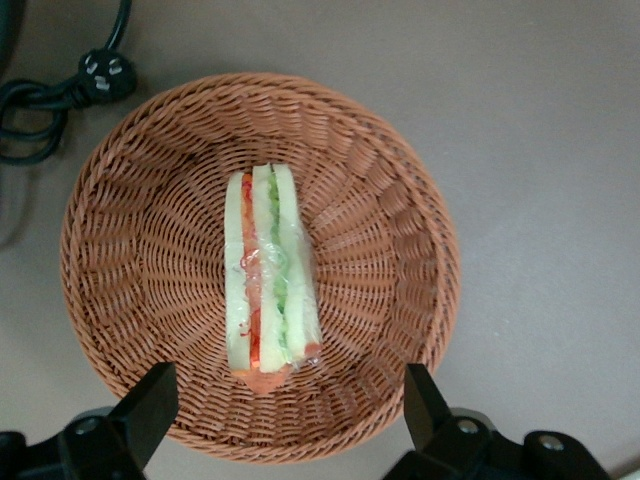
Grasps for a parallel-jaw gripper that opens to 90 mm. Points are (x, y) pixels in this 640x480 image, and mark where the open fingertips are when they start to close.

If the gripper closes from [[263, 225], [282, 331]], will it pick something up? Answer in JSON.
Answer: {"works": false, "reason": "too_narrow"}

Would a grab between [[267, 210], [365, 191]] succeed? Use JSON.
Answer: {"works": false, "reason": "finger_hits_object"}

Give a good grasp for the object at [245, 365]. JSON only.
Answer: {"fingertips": [[220, 286], [327, 273]]}

